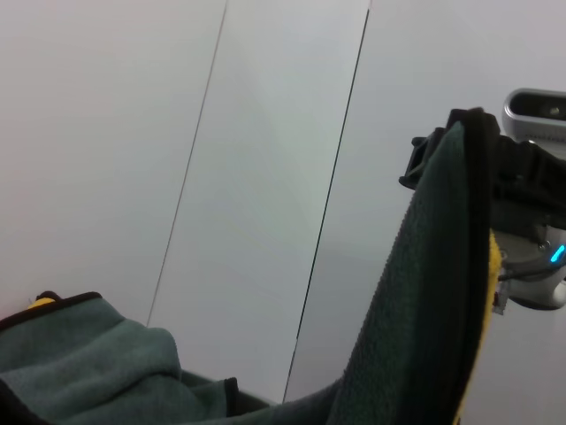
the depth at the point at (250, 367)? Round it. about 75cm
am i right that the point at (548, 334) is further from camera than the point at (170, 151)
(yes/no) yes
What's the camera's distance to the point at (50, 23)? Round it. about 48cm
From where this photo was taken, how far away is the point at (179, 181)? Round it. about 61cm
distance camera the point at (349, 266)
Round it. about 87cm
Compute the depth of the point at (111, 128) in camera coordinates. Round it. about 53cm
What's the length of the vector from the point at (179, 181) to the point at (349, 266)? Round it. about 36cm
